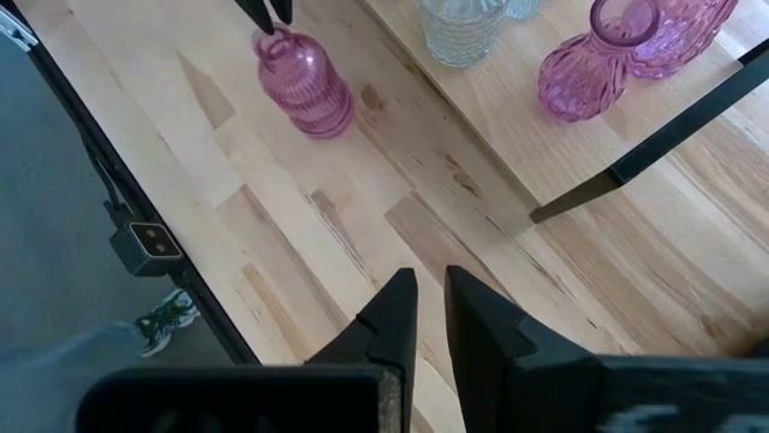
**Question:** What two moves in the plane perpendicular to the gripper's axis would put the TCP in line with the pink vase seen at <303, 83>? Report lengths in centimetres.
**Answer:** 7.9 cm to the left; 4.6 cm up.

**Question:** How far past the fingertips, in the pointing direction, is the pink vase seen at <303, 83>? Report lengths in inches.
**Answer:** About 8.7 in.

